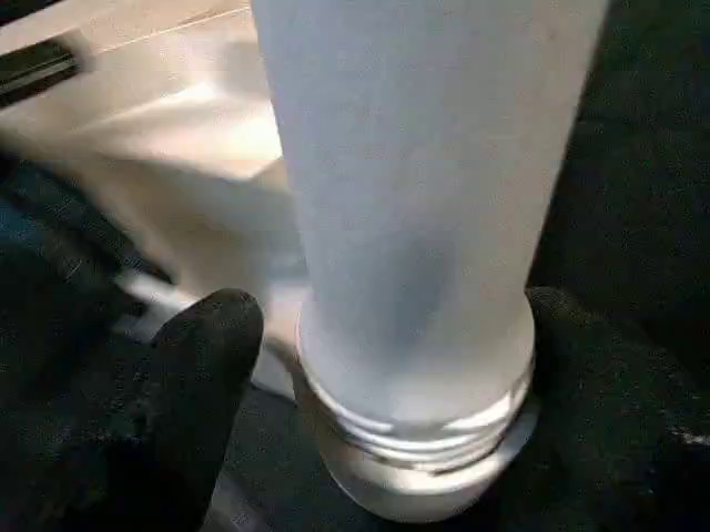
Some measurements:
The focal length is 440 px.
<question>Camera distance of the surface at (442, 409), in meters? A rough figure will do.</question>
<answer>The camera is 0.07 m from the surface at (442, 409).</answer>
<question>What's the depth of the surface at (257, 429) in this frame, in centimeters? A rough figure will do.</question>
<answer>That's 16 cm.</answer>
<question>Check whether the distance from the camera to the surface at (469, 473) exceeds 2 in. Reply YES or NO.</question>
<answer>YES</answer>
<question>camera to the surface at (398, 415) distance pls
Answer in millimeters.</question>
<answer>75 mm or so.</answer>
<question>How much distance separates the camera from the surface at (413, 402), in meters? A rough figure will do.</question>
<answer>Maybe 0.07 m.</answer>
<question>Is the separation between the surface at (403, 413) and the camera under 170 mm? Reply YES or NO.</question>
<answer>YES</answer>
